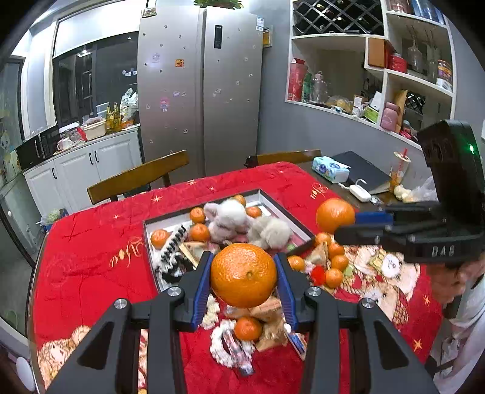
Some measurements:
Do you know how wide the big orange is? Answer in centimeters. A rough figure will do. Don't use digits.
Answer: four centimetres
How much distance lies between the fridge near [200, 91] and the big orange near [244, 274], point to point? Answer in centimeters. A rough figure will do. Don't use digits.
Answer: one hundred twenty-nine centimetres
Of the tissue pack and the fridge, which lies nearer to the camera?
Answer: the tissue pack
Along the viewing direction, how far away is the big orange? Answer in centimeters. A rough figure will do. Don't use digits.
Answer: nine centimetres
